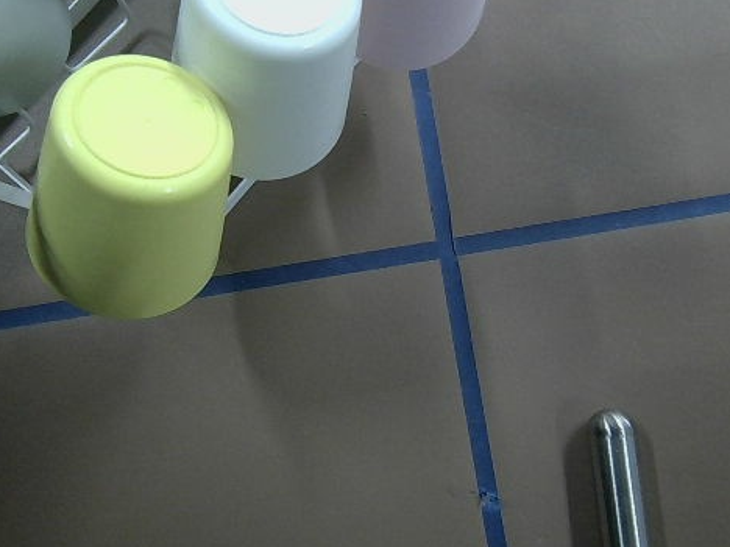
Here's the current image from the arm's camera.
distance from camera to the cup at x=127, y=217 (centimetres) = 23.3
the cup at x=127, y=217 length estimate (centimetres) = 9.8
